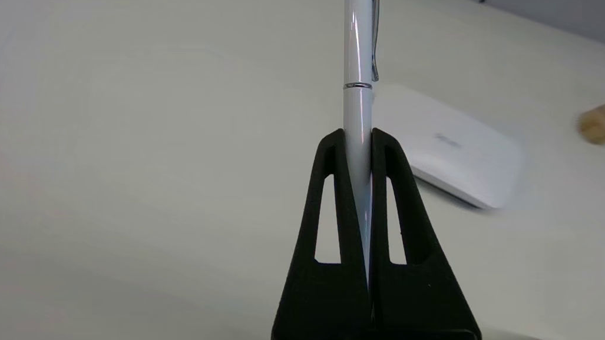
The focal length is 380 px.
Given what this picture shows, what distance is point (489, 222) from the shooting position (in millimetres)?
319

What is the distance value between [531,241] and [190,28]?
0.36 meters

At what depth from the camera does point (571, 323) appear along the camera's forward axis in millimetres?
298

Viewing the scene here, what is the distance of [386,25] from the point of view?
371 millimetres

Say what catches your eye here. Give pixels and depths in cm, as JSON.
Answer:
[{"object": "small wooden block", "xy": [604, 122], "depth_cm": 32.8}]

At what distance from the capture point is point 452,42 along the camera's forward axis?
372 millimetres

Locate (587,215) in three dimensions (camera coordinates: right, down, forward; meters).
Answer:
(0.256, 0.041, 0.328)

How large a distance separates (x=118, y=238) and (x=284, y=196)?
0.13m

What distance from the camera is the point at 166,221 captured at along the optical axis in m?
0.30

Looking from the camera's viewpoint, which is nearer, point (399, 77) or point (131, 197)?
point (131, 197)

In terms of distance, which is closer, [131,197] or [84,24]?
[131,197]

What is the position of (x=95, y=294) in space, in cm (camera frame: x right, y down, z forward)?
(-14.8, 8.9, 27.8)

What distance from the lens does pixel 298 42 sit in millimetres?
357

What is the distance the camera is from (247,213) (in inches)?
11.99

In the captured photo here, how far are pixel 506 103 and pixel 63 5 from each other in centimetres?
42.1

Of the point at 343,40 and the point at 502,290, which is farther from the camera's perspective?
the point at 343,40

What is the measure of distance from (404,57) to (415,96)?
0.169ft

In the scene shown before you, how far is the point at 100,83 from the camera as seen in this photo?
0.33 metres
